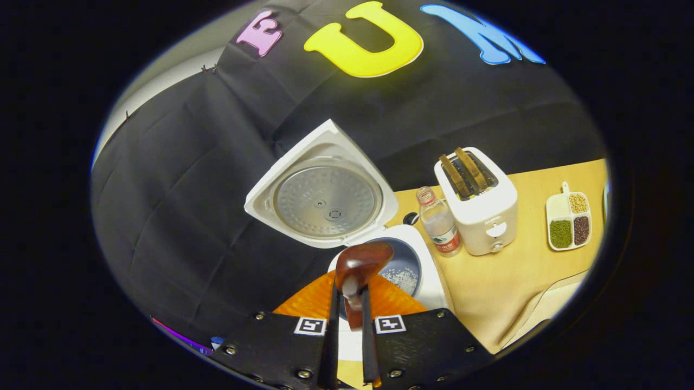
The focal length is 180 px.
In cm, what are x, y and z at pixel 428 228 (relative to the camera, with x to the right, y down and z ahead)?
(14.5, 6.1, 29.1)

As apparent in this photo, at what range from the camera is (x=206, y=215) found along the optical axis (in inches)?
22.71

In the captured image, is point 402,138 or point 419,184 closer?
point 402,138

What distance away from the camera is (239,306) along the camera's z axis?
62.4 centimetres

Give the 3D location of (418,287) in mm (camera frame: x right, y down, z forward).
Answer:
(101, 146, 208)

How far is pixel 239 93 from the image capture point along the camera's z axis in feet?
1.887

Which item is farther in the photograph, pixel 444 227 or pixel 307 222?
pixel 307 222

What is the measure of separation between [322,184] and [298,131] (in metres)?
0.498

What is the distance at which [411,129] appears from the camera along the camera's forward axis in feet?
1.513

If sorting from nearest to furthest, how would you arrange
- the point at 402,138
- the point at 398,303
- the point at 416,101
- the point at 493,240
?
1. the point at 398,303
2. the point at 493,240
3. the point at 416,101
4. the point at 402,138

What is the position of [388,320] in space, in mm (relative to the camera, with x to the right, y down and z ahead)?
(20, 69, 65)

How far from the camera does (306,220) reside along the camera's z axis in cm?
31.2

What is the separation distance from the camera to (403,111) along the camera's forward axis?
42.8 cm

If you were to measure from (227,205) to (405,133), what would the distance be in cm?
78.2

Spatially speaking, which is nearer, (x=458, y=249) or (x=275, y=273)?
(x=458, y=249)

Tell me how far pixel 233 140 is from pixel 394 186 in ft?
2.506

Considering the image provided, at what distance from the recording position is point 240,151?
679 millimetres

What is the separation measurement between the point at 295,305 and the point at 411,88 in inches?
20.98

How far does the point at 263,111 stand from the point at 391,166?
61.3 centimetres

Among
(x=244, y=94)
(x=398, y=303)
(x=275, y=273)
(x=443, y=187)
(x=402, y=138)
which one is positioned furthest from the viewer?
(x=275, y=273)

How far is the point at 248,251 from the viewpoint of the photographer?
707mm

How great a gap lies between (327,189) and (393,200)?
0.117 meters

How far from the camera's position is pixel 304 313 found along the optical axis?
7.6 cm
